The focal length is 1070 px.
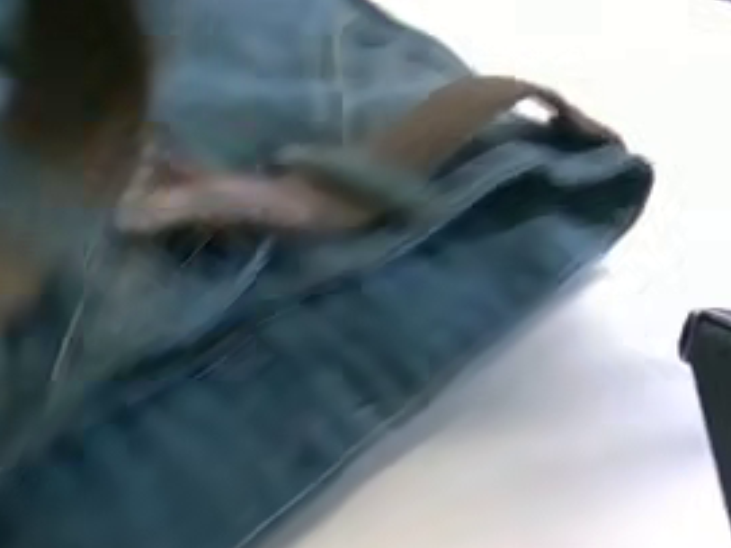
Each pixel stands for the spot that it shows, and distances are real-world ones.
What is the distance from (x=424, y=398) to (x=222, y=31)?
0.159 metres

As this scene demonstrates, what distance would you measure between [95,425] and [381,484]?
65 millimetres

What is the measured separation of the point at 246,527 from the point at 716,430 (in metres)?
0.119

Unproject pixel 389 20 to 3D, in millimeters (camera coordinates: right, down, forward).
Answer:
(9, -101, 431)

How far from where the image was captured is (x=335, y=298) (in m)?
0.258

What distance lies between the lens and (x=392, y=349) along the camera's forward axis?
10.19 inches

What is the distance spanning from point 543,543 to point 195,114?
0.501ft

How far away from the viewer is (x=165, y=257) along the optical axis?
0.222 meters

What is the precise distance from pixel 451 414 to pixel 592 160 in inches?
5.30

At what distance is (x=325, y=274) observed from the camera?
0.846ft

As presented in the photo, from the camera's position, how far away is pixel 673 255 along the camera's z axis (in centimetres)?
37.7

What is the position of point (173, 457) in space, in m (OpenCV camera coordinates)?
(-0.038, 0.036, 0.203)

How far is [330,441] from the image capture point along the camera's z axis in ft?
0.745

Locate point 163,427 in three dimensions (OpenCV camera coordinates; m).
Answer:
(-0.040, 0.031, 0.207)

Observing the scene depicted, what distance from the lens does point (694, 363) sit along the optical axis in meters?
0.104

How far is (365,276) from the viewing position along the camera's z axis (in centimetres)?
27.0

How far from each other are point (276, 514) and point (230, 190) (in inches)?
3.02

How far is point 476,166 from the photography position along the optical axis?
318mm
